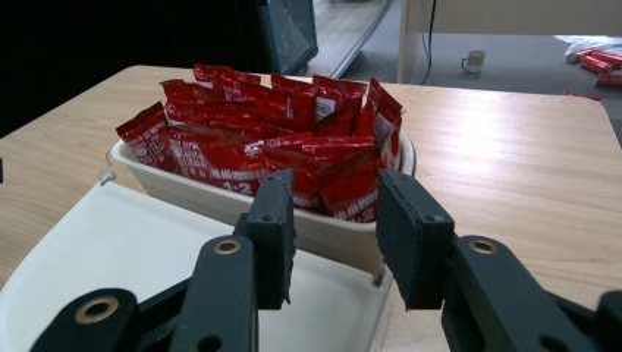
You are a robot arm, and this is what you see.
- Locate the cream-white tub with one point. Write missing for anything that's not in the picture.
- (323, 226)
